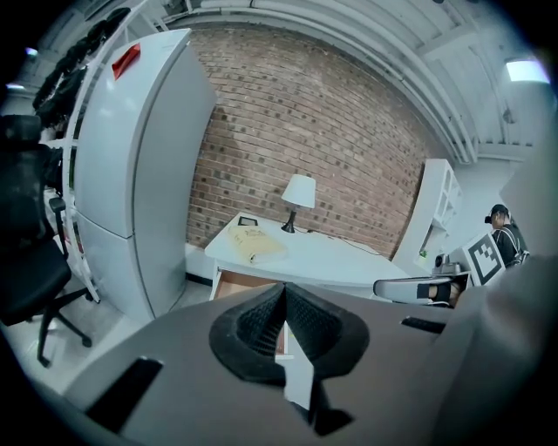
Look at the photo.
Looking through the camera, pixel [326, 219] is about 1090 millimetres away.
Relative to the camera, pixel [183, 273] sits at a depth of 949 millimetres.
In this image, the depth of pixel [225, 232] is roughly 569 millimetres.
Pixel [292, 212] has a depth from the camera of 864 millimetres.
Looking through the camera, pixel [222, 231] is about 566 millimetres away.
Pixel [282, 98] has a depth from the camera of 768 millimetres.
